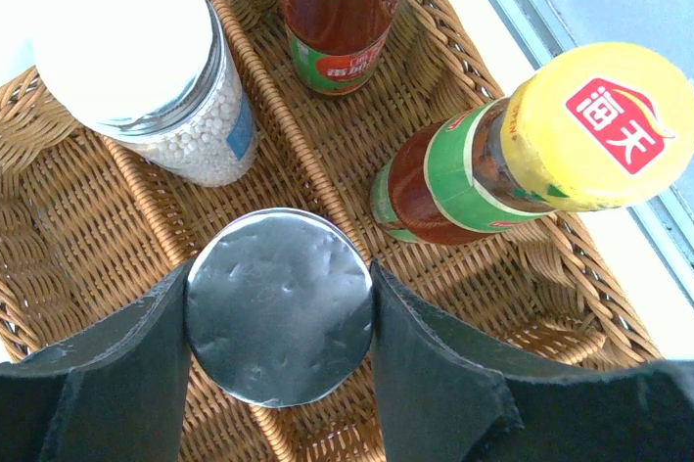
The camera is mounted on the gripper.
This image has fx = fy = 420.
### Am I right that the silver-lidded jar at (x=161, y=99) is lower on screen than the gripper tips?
No.

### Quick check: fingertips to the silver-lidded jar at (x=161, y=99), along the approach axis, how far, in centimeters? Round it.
Around 3 centimeters forward.

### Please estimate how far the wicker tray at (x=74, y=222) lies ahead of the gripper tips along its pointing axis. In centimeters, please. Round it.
Something like 10 centimeters.

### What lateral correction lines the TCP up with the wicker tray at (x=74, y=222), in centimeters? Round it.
For the wicker tray at (x=74, y=222): 14 centimeters left.

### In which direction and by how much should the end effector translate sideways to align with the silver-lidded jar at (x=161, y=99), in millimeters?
About 37 millimeters left.

